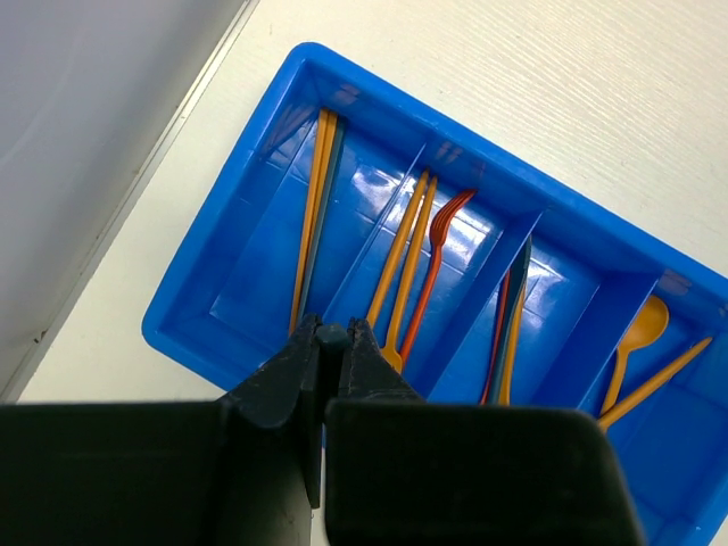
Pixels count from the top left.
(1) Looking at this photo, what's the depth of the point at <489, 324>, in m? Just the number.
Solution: 0.332
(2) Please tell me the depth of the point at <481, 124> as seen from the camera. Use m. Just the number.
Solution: 0.328
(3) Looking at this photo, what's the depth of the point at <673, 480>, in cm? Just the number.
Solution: 28.1
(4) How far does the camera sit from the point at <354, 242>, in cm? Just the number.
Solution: 33.2
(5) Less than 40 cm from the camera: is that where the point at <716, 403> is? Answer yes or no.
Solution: Yes
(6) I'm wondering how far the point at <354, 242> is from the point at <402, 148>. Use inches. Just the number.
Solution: 3.0
